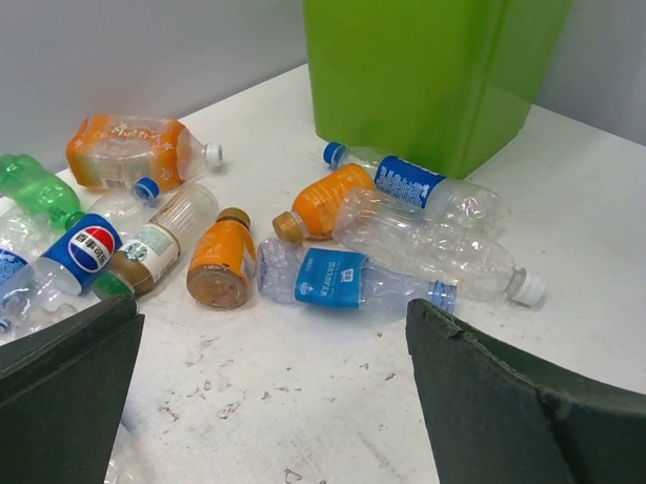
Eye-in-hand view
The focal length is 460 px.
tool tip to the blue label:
30 cm.
